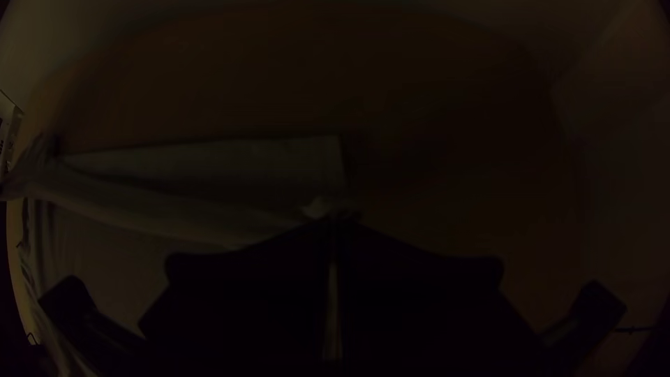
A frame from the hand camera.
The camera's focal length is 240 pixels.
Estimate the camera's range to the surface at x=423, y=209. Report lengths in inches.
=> 7.0 in
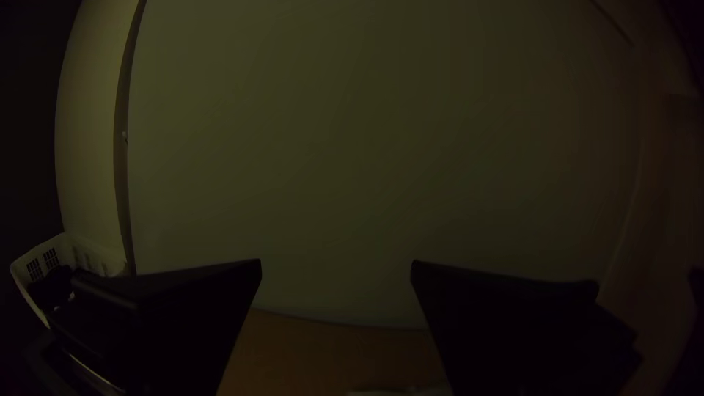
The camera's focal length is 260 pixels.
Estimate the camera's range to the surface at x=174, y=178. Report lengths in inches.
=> 20.4 in
